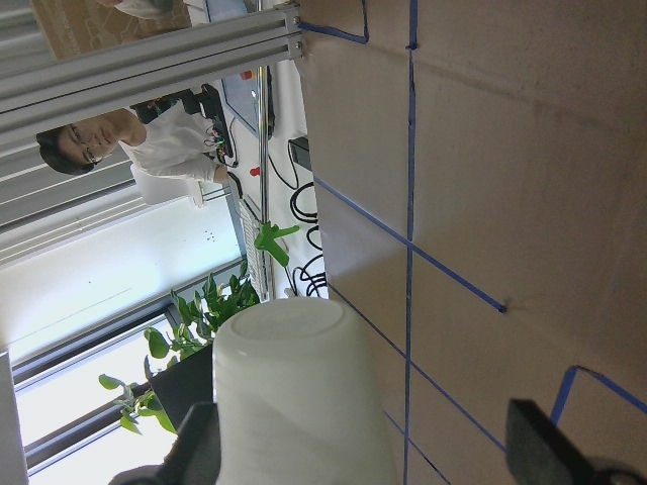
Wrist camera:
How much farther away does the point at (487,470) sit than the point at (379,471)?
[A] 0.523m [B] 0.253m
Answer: A
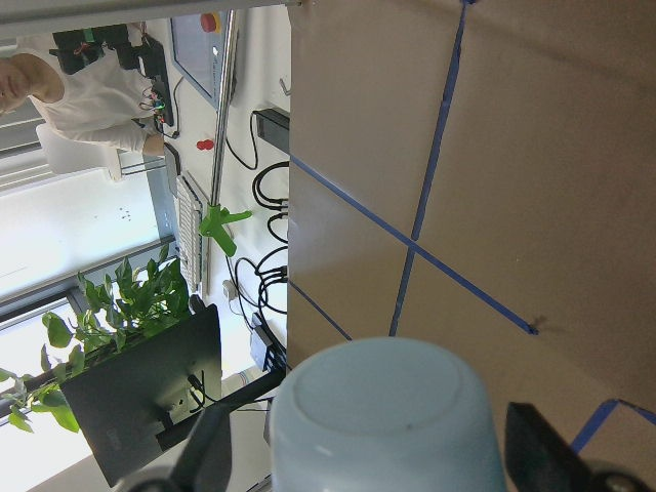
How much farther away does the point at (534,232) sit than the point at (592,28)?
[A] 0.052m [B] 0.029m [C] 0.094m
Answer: C
